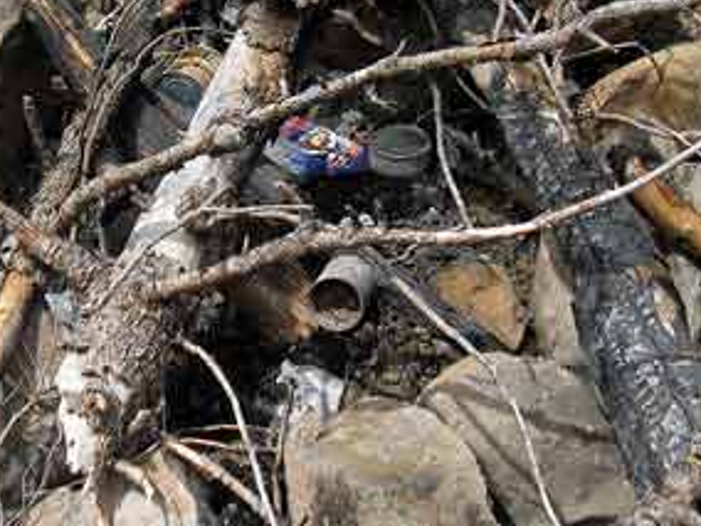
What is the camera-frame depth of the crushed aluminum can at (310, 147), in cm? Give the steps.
Opposite edges: (278, 129), (368, 170)
Actual span parallel to the image plane ≈ 25.7 cm
Span in the image = sqrt((368 - 278)^2 + (170 - 129)^2) = 99 px
Focal length ≈ 1330 px
Distance = focal length * actual span / span in the image = 1330 * 25.7 / 99 = 345.3 cm
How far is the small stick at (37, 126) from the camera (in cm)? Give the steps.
Opposite edges: (24, 94), (48, 165)
Actual span parallel to the image plane ≈ 18.7 cm
Span in the image = sqrt((48 - 24)^2 + (165 - 94)^2) = 75 px
Distance = focal length * actual span / span in the image = 1330 * 18.7 / 75 = 331.6 cm
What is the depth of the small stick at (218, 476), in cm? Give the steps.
Opposite edges: (166, 438), (265, 510)
Actual span parallel to the image plane ≈ 24.9 cm
Span in the image = sqrt((265 - 166)^2 + (510 - 438)^2) = 122 px
Distance = focal length * actual span / span in the image = 1330 * 24.9 / 122 = 271.5 cm
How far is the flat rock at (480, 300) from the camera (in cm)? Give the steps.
Opposite edges: (438, 269), (525, 333)
Actual span parallel to the image plane ≈ 26.5 cm
Span in the image = sqrt((525 - 438)^2 + (333 - 269)^2) = 108 px
Distance = focal length * actual span / span in the image = 1330 * 26.5 / 108 = 326.3 cm
